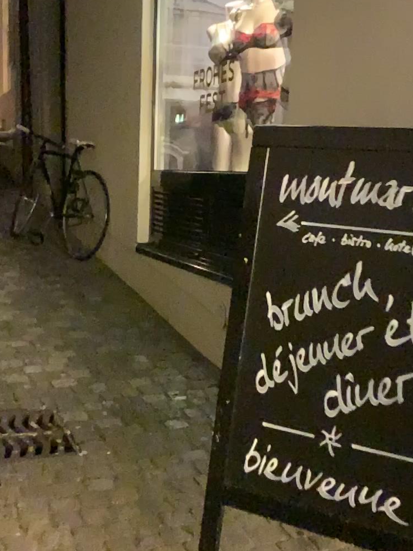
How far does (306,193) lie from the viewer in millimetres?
2215

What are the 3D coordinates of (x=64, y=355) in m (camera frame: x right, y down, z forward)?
(-0.69, 0.39, 4.28)

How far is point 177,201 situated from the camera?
484cm

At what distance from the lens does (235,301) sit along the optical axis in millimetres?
2264

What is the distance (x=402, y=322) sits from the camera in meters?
2.06

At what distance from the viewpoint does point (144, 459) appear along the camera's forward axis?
10.3 ft

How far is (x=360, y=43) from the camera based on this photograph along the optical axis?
293 cm

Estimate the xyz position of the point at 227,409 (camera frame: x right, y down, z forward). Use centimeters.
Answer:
(5, 34, 225)

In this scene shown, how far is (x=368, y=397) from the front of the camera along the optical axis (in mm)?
2095

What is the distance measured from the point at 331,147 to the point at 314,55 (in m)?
1.05

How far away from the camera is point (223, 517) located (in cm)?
266

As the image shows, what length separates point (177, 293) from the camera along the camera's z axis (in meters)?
4.57

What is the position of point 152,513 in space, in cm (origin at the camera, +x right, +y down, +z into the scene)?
(-17, 74, 273)
